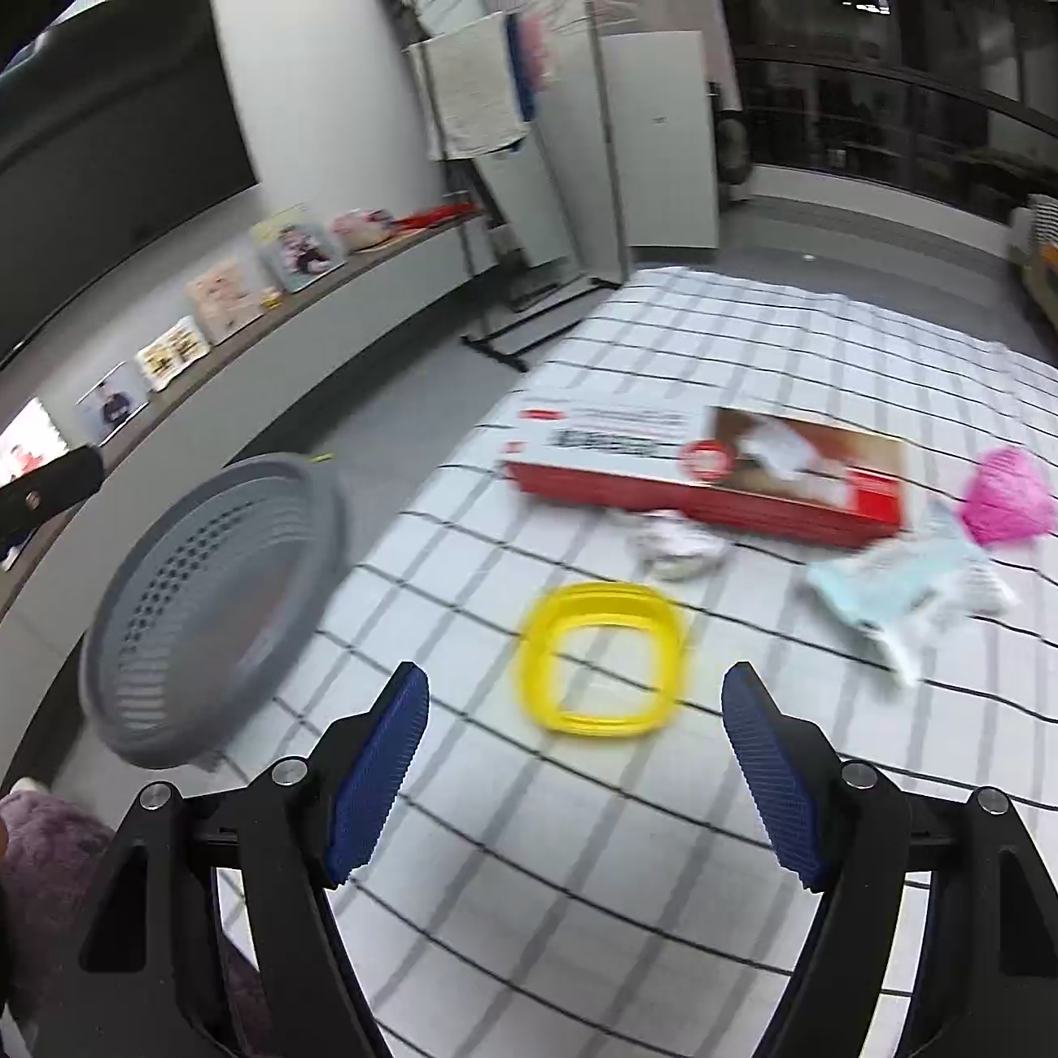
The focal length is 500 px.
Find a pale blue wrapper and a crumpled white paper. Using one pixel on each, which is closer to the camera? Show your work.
Pale blue wrapper: at (907, 591), depth ≈ 18.5 cm
Crumpled white paper: at (675, 542), depth ≈ 23.7 cm
Depths: 18.5 < 23.7
Closer: pale blue wrapper
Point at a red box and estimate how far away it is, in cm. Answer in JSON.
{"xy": [702, 480], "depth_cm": 22.7}
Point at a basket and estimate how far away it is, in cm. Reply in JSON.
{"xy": [207, 601], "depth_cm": 39.0}
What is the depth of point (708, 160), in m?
1.299
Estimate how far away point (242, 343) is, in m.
0.843
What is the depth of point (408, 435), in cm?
116.4
